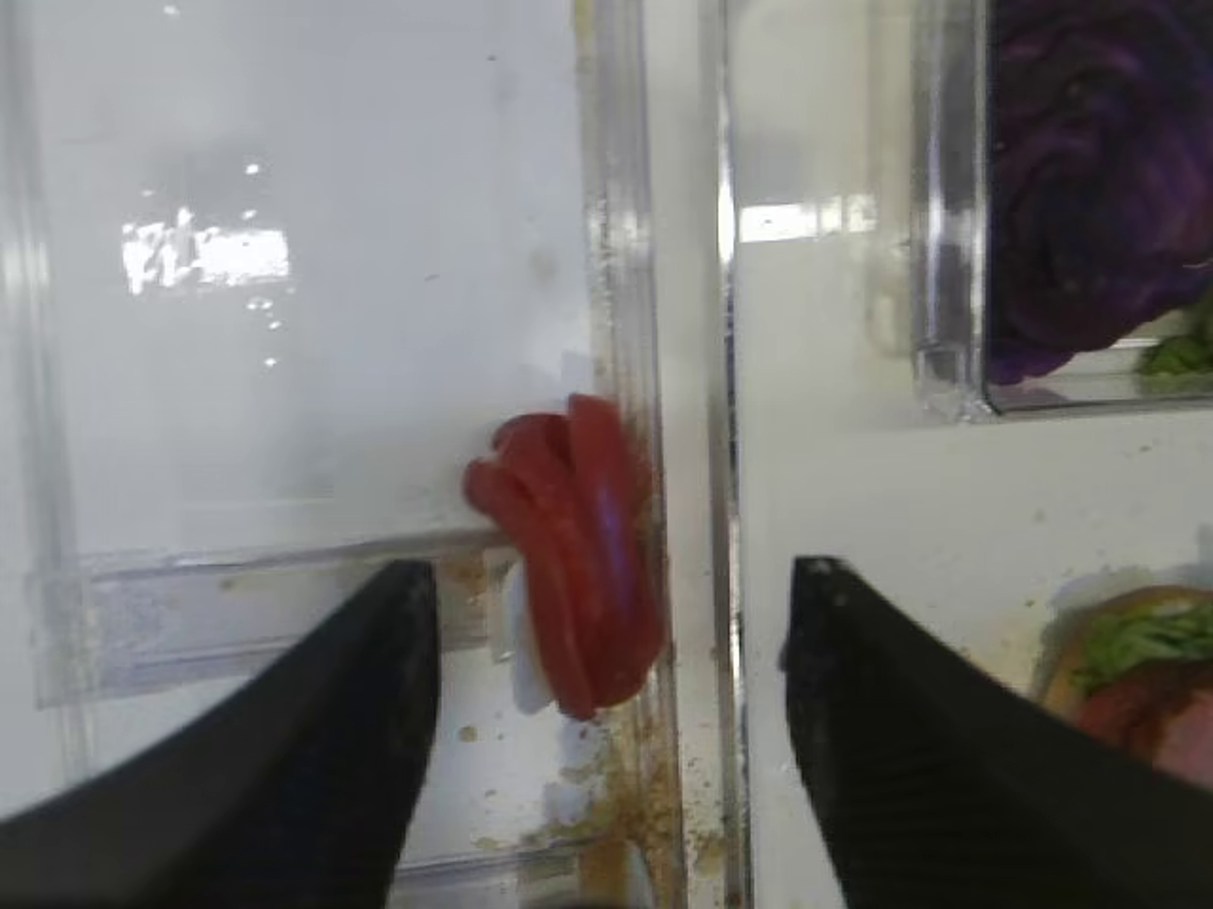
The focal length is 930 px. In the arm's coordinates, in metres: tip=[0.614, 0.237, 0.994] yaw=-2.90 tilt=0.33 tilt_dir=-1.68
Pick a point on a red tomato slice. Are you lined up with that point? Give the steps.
Red tomato slice: pixel (495, 493)
Spot straight below the gripper: (556, 492)
Offset right in the image: about -0.016 m
Offset up in the image: about -0.001 m
Image right, in the arm's axes = (cos(yaw), sin(yaw)) = (cos(-2.90), sin(-2.90)) = (-0.971, -0.239)
Image up, in the arm's axes = (-sin(yaw), cos(yaw)) = (0.239, -0.971)
Move = offset right * image right + offset up * image up = -0.016 * (-0.971, -0.239) + (-0.001) * (0.239, -0.971) = (0.015, 0.005) m
New position = tip + move = (0.614, 0.237) + (0.015, 0.005) = (0.629, 0.242) m
Distance to move = sqrt(0.015^2 + 0.005^2) = 0.016 m
Lined up (within 0.02 m)? 0.016 < 0.02, so yes
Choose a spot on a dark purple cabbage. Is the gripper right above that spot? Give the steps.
Dark purple cabbage: pixel (1102, 226)
Spot straight below the gripper: (556, 492)
Offset right in the image: about 0.155 m
Offset up in the image: about 0.069 m
Image right, in the arm's axes = (cos(yaw), sin(yaw)) = (cos(-2.90), sin(-2.90)) = (-0.971, -0.239)
Image up, in the arm's axes = (-sin(yaw), cos(yaw)) = (0.239, -0.971)
Move = offset right * image right + offset up * image up = 0.155 * (-0.971, -0.239) + 0.069 * (0.239, -0.971) = (-0.134, -0.104) m
New position = tip + move = (0.614, 0.237) + (-0.134, -0.104) = (0.480, 0.133) m
Distance to move = sqrt((-0.134)^2 + (-0.104)^2) = 0.170 m
Lined up (within 0.02 m)? 0.170 >= 0.02, so no
